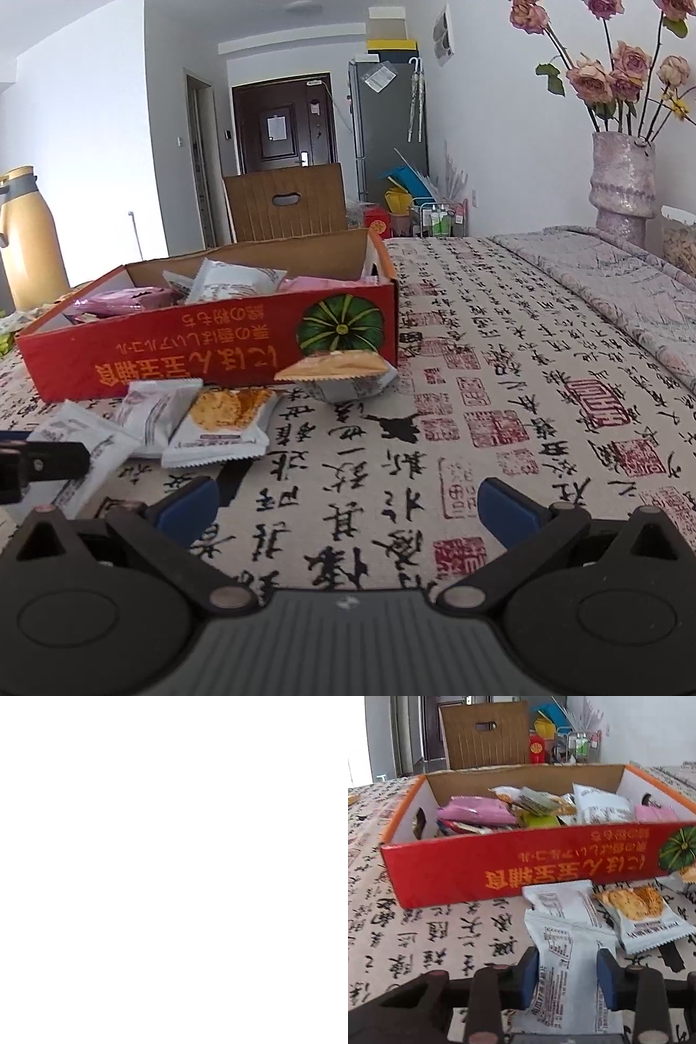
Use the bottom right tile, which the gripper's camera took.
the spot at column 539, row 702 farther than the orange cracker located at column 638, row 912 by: 249.2 centimetres
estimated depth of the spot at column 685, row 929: 20.4 centimetres
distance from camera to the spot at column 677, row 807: 31.6 centimetres
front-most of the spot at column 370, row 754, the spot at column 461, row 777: the spot at column 461, row 777
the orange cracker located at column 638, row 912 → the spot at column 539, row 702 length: 307.8 centimetres
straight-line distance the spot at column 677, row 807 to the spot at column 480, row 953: 28.1 centimetres
